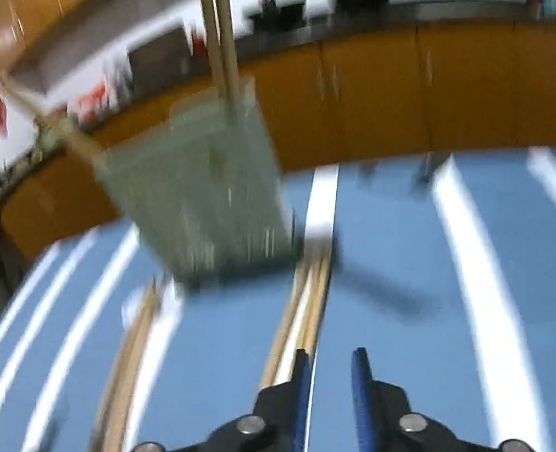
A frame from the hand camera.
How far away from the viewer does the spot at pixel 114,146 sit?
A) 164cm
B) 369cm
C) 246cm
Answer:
A
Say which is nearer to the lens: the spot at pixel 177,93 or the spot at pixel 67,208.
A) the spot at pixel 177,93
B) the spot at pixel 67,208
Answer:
A
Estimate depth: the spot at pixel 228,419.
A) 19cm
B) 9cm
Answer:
A
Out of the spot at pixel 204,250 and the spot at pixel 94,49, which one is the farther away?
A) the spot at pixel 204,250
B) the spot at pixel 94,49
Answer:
B
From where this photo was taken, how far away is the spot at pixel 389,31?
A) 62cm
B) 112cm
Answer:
B
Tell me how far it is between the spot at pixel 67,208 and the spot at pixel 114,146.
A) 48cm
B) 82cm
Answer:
A
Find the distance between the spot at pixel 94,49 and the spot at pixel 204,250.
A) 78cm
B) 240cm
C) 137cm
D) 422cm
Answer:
B
